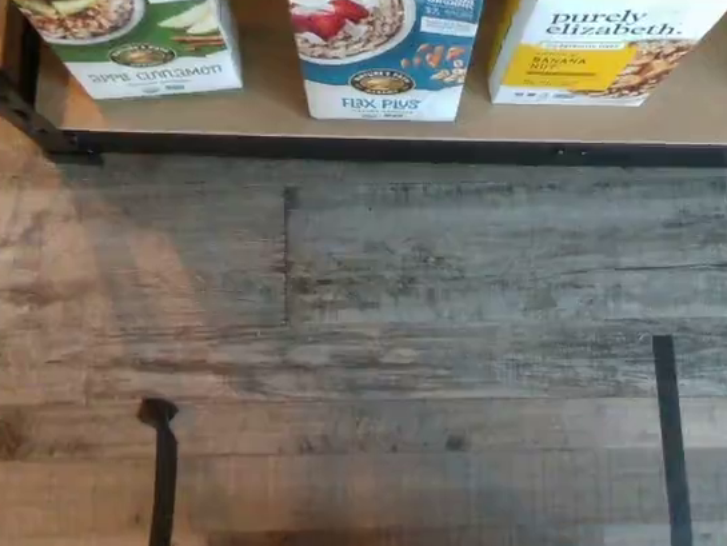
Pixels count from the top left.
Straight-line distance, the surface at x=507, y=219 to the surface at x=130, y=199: fourteen inches.
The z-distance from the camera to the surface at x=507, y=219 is thirty inches.
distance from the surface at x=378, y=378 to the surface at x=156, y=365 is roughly eight inches
